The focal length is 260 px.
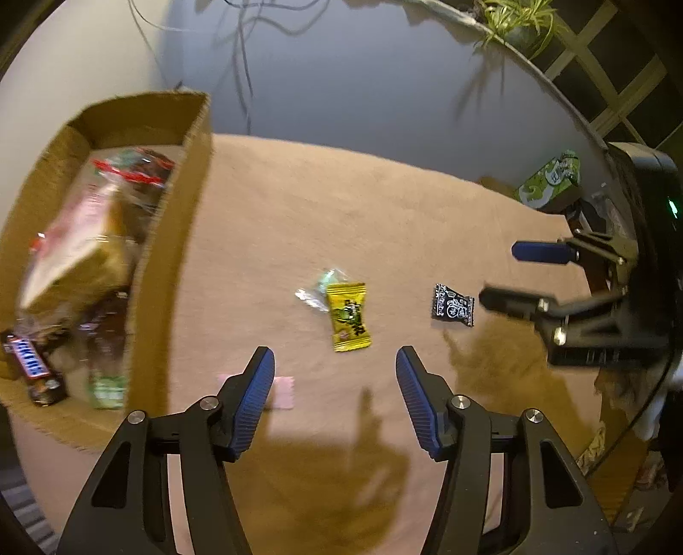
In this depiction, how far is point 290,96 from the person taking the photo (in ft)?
1.660

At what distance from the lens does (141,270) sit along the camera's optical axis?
0.102 metres

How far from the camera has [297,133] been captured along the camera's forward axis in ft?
2.039

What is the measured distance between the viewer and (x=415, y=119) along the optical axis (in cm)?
57.3

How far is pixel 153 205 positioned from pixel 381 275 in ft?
0.575

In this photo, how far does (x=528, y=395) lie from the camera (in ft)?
0.713

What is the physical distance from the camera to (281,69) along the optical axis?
0.432 metres

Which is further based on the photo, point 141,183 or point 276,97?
point 276,97

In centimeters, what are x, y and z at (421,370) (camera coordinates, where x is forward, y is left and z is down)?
(9.5, -3.3, 3.2)

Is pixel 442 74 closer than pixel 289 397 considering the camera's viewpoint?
No

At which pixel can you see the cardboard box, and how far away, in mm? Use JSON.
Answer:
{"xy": [188, 205], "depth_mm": 164}

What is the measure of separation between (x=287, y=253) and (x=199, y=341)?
0.090m

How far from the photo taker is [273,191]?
0.207m

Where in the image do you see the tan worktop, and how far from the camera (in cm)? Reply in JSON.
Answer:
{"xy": [299, 205], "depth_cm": 20.9}

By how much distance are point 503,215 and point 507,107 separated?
19.07 inches

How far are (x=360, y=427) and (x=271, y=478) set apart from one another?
0.238 ft

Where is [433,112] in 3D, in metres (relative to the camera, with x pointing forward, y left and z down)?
(0.544, -0.254, -0.454)

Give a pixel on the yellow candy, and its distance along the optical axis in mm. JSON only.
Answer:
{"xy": [348, 316], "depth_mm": 180}

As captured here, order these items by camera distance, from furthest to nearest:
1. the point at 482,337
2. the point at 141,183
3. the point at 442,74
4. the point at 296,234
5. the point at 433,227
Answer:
the point at 442,74 > the point at 433,227 > the point at 482,337 > the point at 296,234 > the point at 141,183

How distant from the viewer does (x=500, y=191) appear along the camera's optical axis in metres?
0.755
